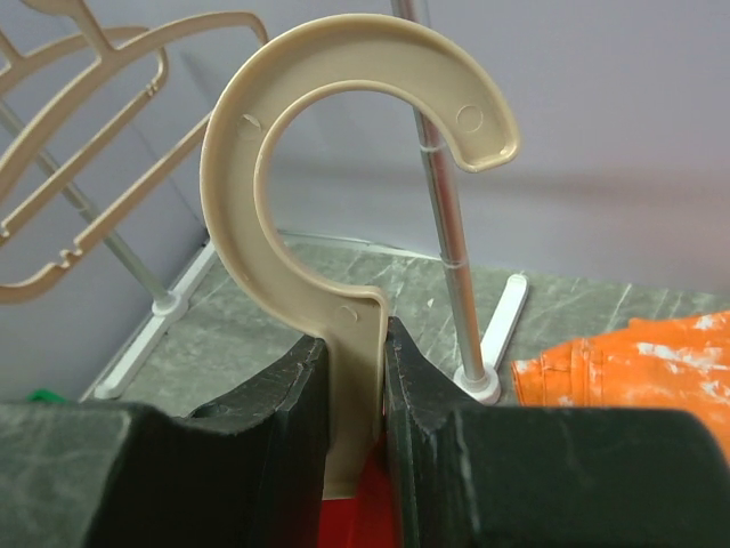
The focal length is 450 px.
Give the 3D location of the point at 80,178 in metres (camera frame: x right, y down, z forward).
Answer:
(-0.486, -0.154, 0.735)

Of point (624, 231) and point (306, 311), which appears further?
point (624, 231)

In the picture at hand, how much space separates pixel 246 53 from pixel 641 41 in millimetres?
491

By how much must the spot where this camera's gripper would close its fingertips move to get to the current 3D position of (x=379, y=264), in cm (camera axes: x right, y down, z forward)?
(1.5, -3.1, 63.3)

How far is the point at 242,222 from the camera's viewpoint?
0.378ft

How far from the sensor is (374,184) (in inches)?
28.70

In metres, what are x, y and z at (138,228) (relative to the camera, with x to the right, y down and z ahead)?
(-0.444, -0.080, 0.841)

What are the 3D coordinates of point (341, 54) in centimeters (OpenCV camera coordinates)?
(-0.8, -5.1, 10.5)

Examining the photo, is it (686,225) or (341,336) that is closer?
(341,336)

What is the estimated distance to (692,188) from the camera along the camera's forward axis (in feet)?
1.69

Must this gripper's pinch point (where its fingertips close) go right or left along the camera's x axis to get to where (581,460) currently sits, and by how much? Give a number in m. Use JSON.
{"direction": "right", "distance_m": 0.020}

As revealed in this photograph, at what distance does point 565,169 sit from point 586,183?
33 millimetres

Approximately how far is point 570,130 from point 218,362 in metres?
0.61

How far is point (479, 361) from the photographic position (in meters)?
0.52

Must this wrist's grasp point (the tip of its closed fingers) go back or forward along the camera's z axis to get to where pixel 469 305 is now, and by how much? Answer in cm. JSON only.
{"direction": "forward", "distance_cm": 29.3}

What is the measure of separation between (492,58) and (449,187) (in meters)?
0.25

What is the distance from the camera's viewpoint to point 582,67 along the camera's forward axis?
469mm

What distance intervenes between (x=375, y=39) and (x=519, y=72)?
1.506ft

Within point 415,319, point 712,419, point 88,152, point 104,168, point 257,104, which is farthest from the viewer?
point 104,168

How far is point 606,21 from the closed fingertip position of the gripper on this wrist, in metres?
0.45

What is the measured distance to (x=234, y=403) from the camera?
77 millimetres

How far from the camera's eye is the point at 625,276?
0.64 m

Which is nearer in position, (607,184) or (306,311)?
(306,311)

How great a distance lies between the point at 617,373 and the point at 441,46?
52.6cm

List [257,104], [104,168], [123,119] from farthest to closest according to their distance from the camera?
[104,168] > [123,119] > [257,104]

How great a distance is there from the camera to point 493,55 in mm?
497

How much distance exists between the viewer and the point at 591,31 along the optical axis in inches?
17.38
